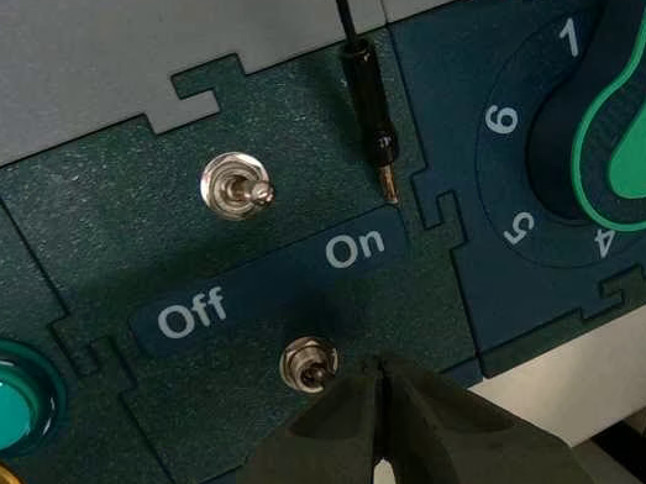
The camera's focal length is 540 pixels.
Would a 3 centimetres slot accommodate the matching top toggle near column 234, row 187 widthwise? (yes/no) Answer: yes
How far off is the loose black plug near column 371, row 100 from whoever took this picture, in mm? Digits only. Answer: 117
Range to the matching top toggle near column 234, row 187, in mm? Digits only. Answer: 132
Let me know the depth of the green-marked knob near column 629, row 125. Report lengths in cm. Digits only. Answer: 13.5
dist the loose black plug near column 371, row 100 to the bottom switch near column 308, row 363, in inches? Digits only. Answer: 2.9
